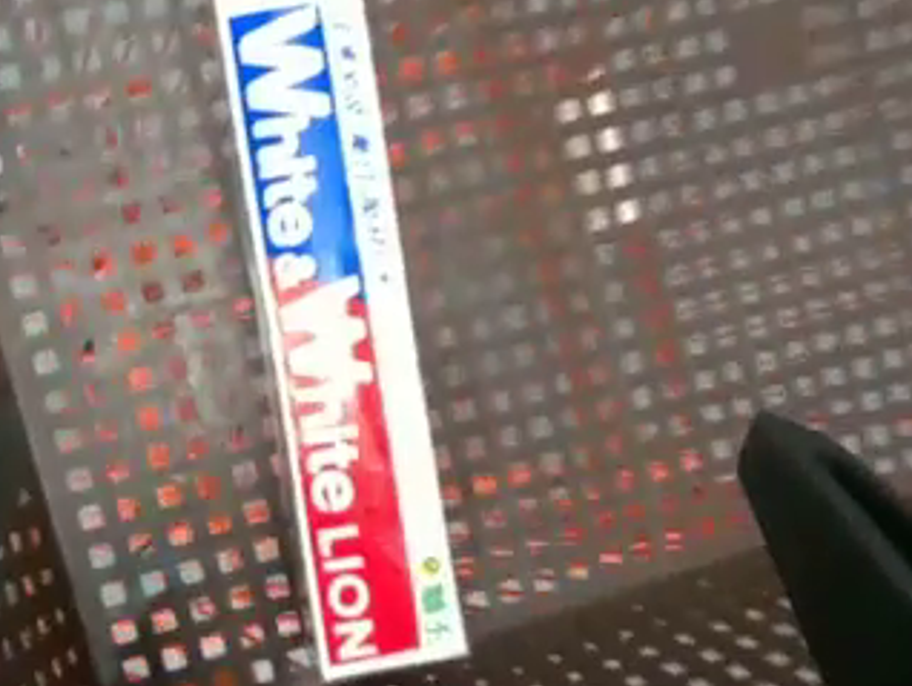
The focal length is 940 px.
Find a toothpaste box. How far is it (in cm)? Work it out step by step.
Pixel: (331, 351)
Edge pixels: (263, 316), (404, 293)
Apparent size = √((404 − 263)² + (316 − 293)²) = 143 px
Actual size ≈ 3.4 cm
Depth = focal length × actual size ÷ apparent size = 940 × 3.4 ÷ 143 = 22.3 cm
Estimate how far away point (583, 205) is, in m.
0.291
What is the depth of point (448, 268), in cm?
28.6
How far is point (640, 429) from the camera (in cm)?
30.1
